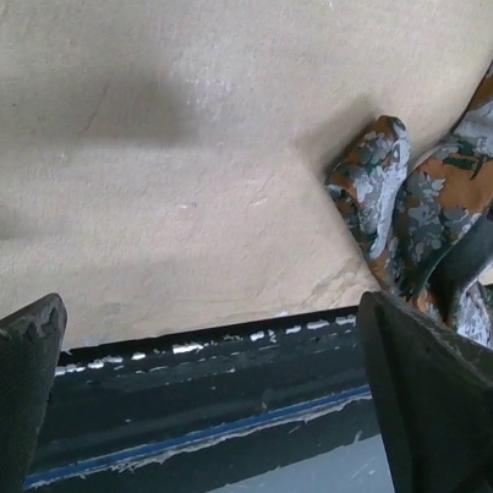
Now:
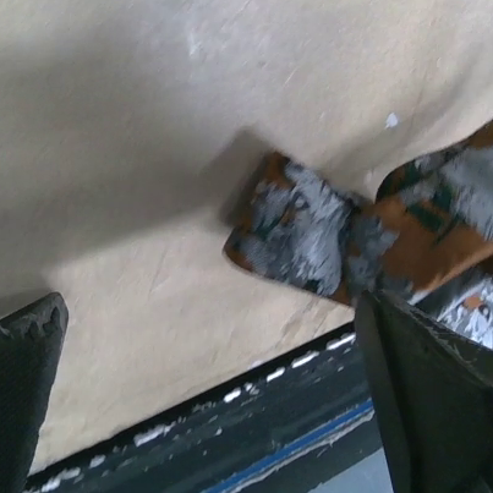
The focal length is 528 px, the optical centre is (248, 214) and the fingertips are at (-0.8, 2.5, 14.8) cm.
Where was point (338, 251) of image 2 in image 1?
[393, 211]
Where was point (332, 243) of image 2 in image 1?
[396, 207]
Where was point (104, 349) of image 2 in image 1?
[196, 243]
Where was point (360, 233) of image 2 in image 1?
[415, 187]
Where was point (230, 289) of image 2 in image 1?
[298, 229]
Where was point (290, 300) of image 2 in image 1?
[329, 261]
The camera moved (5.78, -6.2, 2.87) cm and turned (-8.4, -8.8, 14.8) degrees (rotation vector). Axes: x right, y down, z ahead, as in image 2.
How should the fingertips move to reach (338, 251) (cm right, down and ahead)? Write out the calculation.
Match in image 1: (393, 211)
Lens distortion: small
Corrected for the turn = (393, 211) rotated by (8.4, 8.8, -14.8) degrees = (471, 80)
Disparity in y = 80 - 251 = -171 px
Pixels from centre = 80 - 214 = -134 px
Depth = (focal length × move down - pixels from centre × move ahead) / disparity = (528 × (-6.2) - (-134) × 2.87) / (-171) = (-3273.6 - (-384.58)) / (-171) = -2889.02 / (-171) = 16.9 cm
Right of the camera = (x - centre x) × depth / focal length = (338 - 248) × 16.9 / 528 = 2.9 cm
Down from the camera = (y - centre y) × depth / focal length = (251 - 214) × 16.9 / 528 = 1.2 cm
Offset = (right, down, depth) - fingertips = (2.9, 1.2, 16.9) - (-0.8, 2.5, 14.8) = (3.7, -1.3, 2.1) cm
Between the fingers? no
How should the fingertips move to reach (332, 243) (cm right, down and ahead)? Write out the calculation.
Match in image 1: (396, 207)
Lens distortion: small
Corrected for the turn = (396, 207) rotated by (8.4, 8.8, -14.8) degrees = (473, 75)
Disparity in y = 75 - 243 = -168 px
Pixels from centre = 75 - 214 = -139 px
Depth = (focal length × move down - pixels from centre × move ahead) / disparity = (528 × (-6.2) - (-139) × 2.87) / (-168) = (-3273.6 - (-398.93)) / (-168) = -2874.67 / (-168) = 17.1 cm
Right of the camera = (x - centre x) × depth / focal length = (332 - 248) × 17.1 / 528 = 2.7 cm
Down from the camera = (y - centre y) × depth / focal length = (243 - 214) × 17.1 / 528 = 0.9 cm
Offset = (right, down, depth) - fingertips = (2.7, 0.9, 17.1) - (-0.8, 2.5, 14.8) = (3.5, -1.6, 2.3) cm
Between the fingers? no
